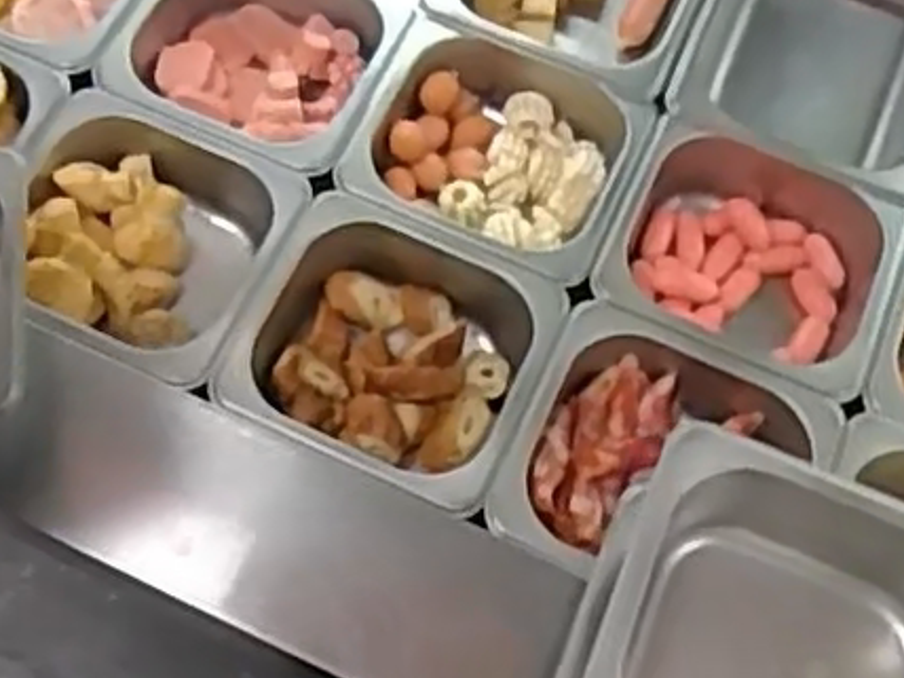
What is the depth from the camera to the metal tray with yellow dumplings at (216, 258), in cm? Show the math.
Edges: (38, 154), (273, 268)
True size across the line of sight ~ 16.4 cm
Size in the image = sqrt((273 - 38)**2 + (268 - 154)**2) = 261 px
Focal length ~ 1350 px
Depth = focal length * true size / size in the image = 1350 * 16.4 / 261 = 84.8 cm
